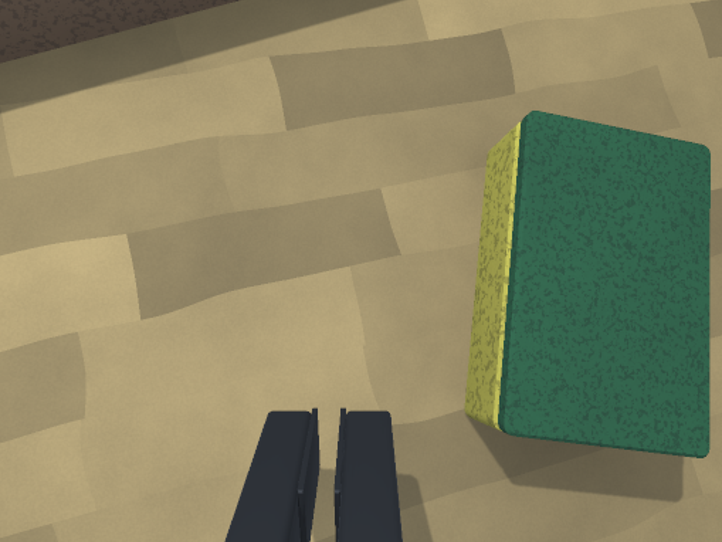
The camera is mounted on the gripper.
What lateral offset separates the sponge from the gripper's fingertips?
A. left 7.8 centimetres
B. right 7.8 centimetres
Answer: B
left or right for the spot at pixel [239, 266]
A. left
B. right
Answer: A
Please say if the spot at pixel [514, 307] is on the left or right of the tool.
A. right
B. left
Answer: A
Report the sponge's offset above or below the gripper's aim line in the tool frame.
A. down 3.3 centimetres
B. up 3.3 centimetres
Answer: B
